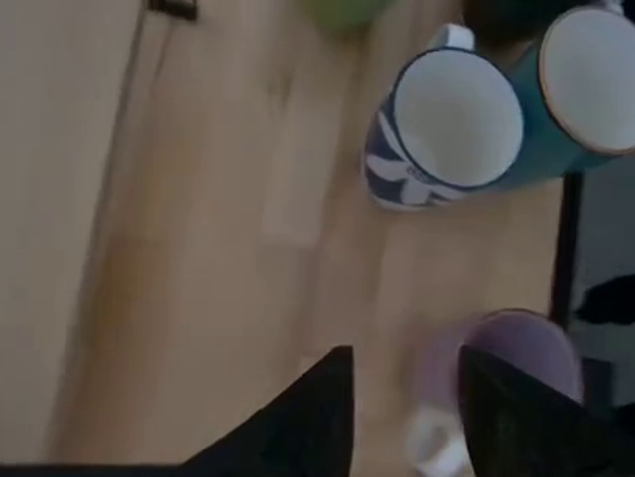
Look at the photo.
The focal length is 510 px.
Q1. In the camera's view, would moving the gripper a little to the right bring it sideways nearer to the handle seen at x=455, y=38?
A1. Yes

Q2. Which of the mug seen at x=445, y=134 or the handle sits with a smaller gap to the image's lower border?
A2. The mug

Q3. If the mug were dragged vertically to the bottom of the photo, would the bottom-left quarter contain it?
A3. No

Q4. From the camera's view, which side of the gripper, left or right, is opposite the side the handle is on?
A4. Left

